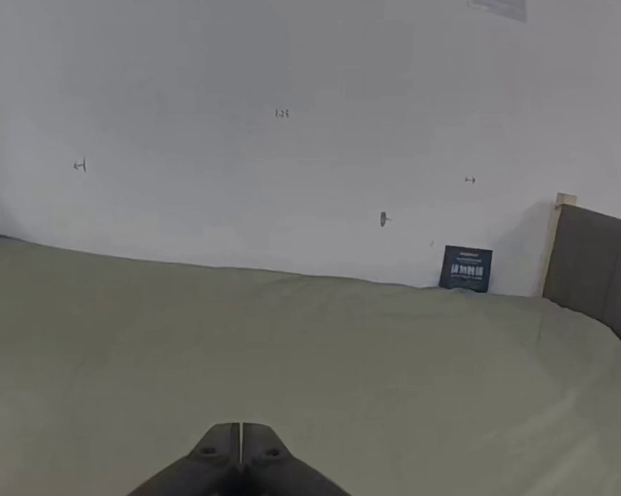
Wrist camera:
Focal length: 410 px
**How far is point [541, 157] from where the picture was taken in centimeters?**
123.0 centimetres.

**Which one's nearer, point [493, 335] or point [600, 144]?**
Point [493, 335].

**How far does point [420, 130] lie from the point of view of this shot in centimeters?**
120.0 centimetres.

**What's the range from the camera to point [313, 129] in centimeters?**
118.2 centimetres.

**Could you estimate how far point [521, 126] is from the camera in centimeters?**
120.8 centimetres.

**Estimate depth: point [216, 72]. (in centimeters)**
112.6 centimetres.

**Report the point-to-point distance between point [541, 157] and point [493, 335]. (in centimeters)**
70.5 centimetres.

